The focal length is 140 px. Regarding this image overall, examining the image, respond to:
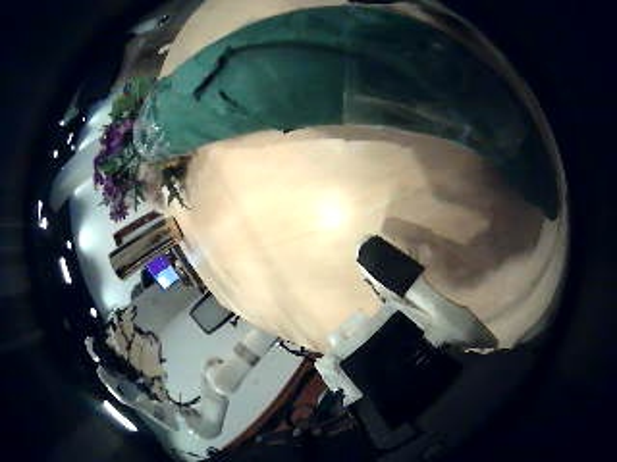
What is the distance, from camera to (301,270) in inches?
5.40

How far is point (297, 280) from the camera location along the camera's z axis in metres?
0.149

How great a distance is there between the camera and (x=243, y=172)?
4.65 inches

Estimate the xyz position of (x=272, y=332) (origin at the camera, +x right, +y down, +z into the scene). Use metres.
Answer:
(-0.081, 0.279, 0.336)

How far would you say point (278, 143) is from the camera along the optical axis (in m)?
0.089

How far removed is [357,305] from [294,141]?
0.465 feet

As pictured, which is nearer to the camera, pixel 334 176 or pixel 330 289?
pixel 334 176

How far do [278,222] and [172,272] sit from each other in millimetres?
2408

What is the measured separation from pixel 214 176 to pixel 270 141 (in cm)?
9.4

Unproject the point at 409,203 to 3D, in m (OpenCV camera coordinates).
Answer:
(0.055, -0.013, 0.065)

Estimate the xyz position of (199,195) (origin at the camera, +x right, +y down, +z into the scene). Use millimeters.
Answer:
(-156, -48, 191)

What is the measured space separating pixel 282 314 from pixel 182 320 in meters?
2.767

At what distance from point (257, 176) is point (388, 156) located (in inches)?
3.67

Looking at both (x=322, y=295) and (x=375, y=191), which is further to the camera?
(x=322, y=295)

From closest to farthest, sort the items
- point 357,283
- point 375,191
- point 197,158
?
point 375,191, point 357,283, point 197,158

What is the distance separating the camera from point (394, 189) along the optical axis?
6.7cm

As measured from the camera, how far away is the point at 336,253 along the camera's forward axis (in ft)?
0.349

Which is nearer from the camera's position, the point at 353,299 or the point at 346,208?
the point at 346,208

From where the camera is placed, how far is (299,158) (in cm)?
8.7

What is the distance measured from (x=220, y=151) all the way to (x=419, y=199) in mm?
163

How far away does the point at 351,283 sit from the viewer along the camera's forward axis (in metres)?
0.112

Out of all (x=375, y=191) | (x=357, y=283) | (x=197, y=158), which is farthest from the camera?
(x=197, y=158)

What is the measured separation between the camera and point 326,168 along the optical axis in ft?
0.266
